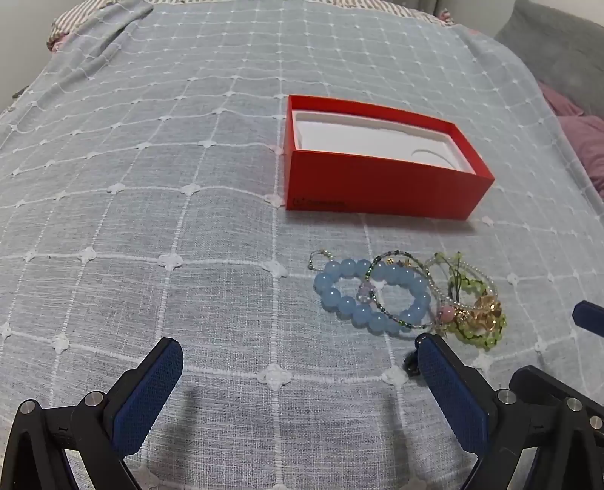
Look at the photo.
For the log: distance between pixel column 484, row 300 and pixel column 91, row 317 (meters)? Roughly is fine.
approx. 0.28 m
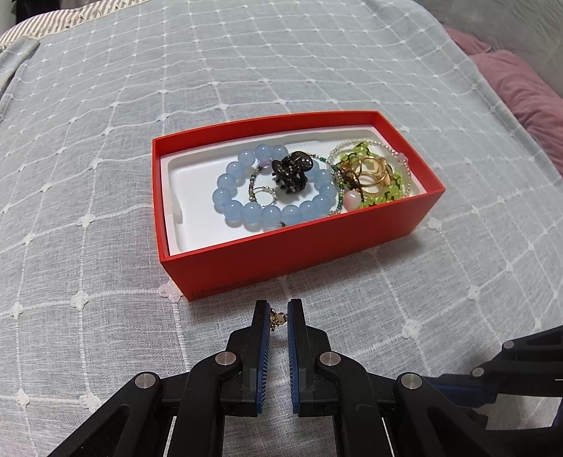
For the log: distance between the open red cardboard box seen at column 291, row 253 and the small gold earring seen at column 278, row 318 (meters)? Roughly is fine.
approx. 0.04 m
